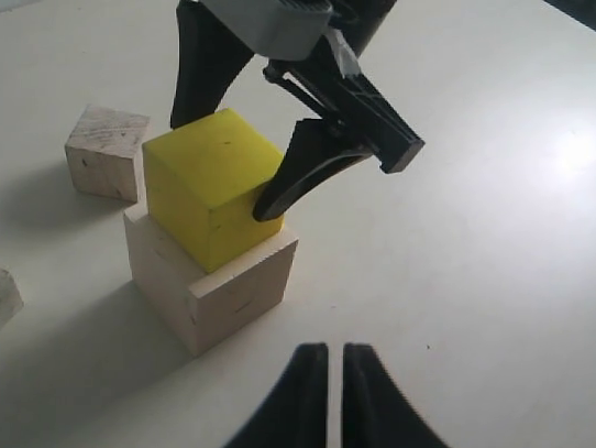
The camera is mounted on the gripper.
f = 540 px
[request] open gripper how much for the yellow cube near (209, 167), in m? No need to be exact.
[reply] 0.09m
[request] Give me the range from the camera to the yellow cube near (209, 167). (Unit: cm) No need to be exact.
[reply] 29cm
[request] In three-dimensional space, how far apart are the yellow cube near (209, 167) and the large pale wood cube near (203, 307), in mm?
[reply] 86mm
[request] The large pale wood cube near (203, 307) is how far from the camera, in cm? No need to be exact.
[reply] 32cm
